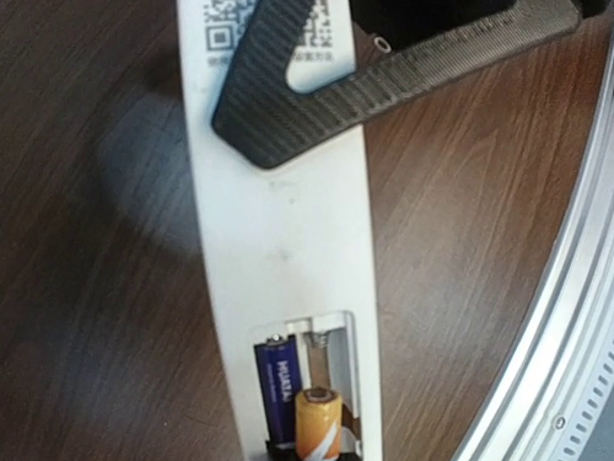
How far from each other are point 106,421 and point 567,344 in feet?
1.047

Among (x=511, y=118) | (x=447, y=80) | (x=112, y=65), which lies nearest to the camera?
(x=447, y=80)

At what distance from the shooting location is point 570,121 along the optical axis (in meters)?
0.277

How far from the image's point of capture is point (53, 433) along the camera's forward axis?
0.624 feet

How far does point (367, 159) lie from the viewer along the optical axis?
238 millimetres

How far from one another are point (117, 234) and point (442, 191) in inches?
7.57

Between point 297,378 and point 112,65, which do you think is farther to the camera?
point 112,65

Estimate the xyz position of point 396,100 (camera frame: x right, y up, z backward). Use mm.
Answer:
(17, 25, -74)

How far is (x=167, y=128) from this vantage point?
217 millimetres

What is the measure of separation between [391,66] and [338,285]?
0.045 metres

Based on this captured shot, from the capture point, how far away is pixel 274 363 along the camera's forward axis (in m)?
0.085

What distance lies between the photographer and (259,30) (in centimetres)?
6.9

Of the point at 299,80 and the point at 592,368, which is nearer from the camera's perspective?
the point at 299,80

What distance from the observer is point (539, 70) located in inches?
10.78

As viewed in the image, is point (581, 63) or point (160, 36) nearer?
point (160, 36)

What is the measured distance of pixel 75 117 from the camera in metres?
0.206

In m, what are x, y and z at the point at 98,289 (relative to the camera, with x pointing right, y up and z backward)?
(-0.113, -0.031, -0.203)

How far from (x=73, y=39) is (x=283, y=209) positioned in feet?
0.719

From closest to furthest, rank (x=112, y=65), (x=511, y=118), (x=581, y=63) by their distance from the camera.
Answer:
(x=112, y=65), (x=511, y=118), (x=581, y=63)

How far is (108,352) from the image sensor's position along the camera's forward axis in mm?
202

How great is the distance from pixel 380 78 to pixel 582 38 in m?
0.353

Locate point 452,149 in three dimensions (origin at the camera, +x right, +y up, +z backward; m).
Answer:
(0.093, 0.053, -0.251)

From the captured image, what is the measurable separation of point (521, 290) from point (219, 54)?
0.837ft
